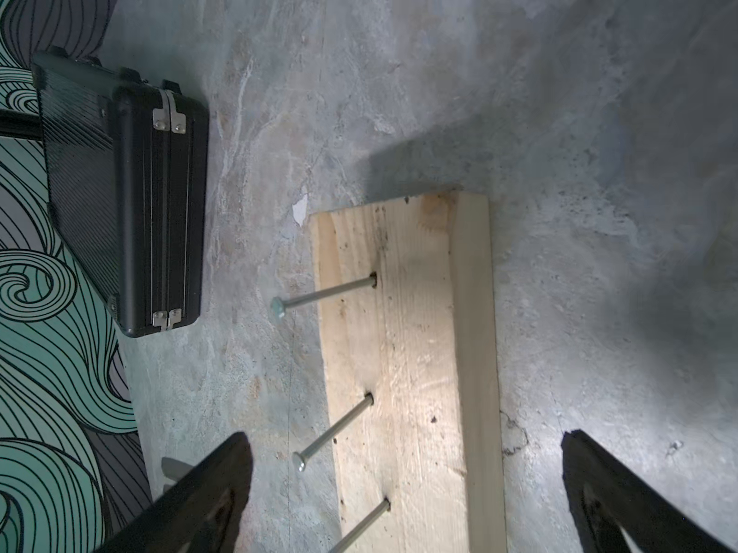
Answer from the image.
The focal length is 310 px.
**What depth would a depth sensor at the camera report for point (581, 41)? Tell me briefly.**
I'd estimate 10.8 cm.

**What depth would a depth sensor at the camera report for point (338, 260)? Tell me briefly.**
I'd estimate 14.8 cm.

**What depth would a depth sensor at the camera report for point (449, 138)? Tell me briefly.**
I'd estimate 14.6 cm.

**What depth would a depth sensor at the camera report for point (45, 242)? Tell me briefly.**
I'd estimate 61.0 cm.

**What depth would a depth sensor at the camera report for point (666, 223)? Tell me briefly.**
I'd estimate 9.8 cm.

